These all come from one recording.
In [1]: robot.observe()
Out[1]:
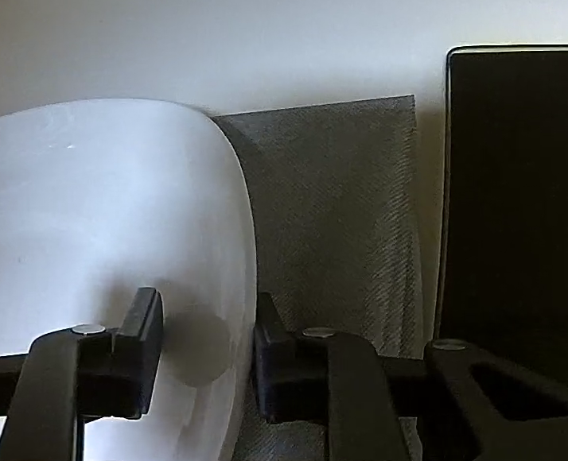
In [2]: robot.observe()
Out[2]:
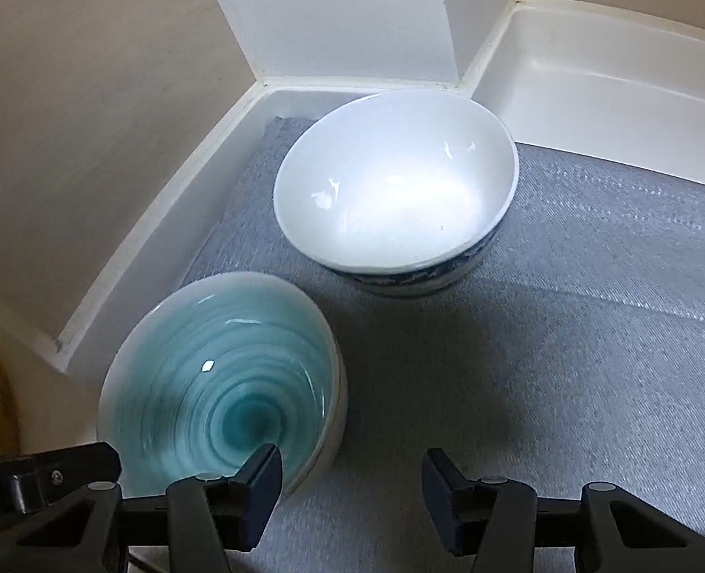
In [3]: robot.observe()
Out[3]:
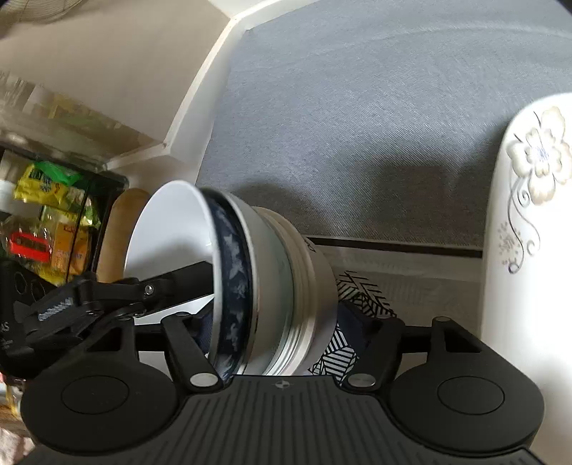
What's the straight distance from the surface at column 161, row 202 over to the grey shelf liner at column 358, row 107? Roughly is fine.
The distance is about 17 centimeters.
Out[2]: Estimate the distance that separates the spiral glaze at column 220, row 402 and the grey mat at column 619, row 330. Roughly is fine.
Best guess: 20 centimeters.
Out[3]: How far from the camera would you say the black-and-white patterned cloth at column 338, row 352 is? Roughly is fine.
Looks like 16 centimeters.
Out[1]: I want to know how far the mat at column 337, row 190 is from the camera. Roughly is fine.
Estimated at 18 centimeters.
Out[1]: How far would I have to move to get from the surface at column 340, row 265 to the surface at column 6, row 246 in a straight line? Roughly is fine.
About 11 centimeters.
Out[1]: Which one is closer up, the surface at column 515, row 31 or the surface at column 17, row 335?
The surface at column 17, row 335 is closest.
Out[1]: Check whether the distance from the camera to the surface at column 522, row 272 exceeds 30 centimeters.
No.
